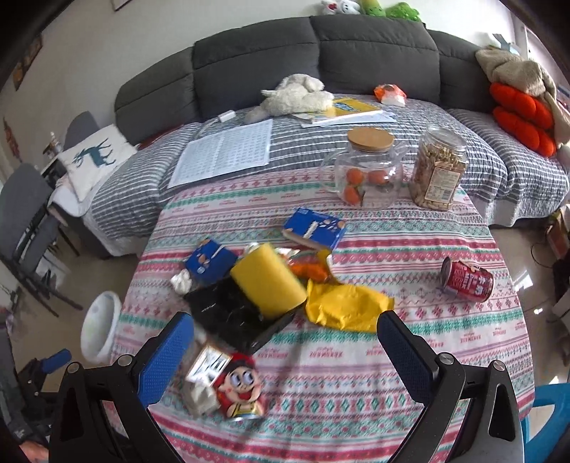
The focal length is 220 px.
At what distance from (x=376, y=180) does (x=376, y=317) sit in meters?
0.233

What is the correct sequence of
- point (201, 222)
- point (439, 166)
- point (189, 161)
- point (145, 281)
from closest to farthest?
point (439, 166)
point (145, 281)
point (201, 222)
point (189, 161)

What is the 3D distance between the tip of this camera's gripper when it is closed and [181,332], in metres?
0.064

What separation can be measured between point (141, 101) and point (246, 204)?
0.986 meters

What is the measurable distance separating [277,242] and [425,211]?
0.294 m

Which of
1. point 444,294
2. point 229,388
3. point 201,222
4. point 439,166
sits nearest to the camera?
point 229,388

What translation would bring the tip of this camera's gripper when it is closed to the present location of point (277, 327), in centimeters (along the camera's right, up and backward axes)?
(-1.2, -5.7, -12.5)

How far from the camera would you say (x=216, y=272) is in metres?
0.344

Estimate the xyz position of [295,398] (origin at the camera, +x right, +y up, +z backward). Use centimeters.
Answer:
(1.1, -17.8, -22.1)

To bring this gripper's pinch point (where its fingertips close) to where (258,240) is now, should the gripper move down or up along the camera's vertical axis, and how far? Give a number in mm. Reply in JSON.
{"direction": "up", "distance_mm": 54}

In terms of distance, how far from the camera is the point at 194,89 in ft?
2.503

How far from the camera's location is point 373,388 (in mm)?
210

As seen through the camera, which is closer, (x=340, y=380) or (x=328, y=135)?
(x=340, y=380)

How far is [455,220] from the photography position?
340mm

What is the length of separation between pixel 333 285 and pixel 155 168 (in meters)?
0.689

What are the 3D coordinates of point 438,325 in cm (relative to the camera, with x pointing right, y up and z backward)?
(20.8, -10.3, -23.7)

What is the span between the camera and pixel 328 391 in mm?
219

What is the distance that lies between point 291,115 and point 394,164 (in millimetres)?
405

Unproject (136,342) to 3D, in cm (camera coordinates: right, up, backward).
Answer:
(-26.8, -16.4, -30.1)

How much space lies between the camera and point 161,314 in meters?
0.331

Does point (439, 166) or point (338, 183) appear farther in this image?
point (338, 183)

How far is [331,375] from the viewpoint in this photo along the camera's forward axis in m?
0.231

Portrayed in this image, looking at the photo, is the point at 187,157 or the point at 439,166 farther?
the point at 187,157

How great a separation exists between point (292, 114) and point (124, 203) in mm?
636

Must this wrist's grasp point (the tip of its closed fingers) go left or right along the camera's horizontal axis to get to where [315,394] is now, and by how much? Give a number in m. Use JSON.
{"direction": "right", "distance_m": 0.033}

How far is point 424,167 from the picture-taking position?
330 millimetres

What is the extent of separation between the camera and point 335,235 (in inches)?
13.05
